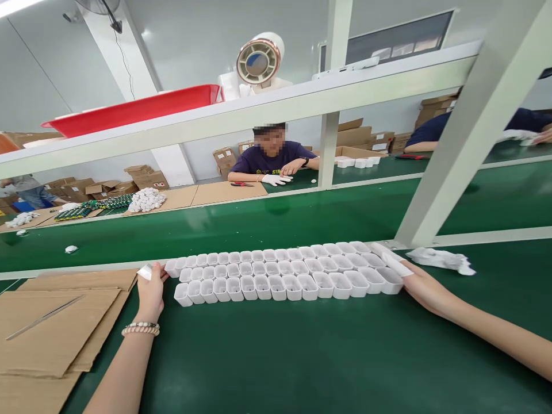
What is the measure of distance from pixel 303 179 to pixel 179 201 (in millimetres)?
673

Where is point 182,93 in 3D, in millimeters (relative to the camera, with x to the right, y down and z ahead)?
(-154, -256, 278)

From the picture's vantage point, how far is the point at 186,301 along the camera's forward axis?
13.30 inches

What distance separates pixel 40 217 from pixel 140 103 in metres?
1.539

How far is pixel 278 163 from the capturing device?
1.252 metres

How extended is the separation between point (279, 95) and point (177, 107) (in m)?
0.171

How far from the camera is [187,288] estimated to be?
1.142ft

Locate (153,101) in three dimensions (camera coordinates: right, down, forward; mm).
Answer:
(-201, -240, 262)

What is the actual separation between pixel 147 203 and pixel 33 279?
0.564 m

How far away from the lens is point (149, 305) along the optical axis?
0.291m

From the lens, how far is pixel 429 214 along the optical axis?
0.475m

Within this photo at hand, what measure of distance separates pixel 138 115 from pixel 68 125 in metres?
0.133

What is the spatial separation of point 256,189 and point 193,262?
2.113 feet

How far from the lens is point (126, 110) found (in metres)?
0.250

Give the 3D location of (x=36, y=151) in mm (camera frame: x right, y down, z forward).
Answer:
(-460, -148, 230)

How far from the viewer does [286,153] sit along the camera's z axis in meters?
1.221

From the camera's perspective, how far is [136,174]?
302.6cm

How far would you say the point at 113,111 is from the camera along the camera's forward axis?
243 mm
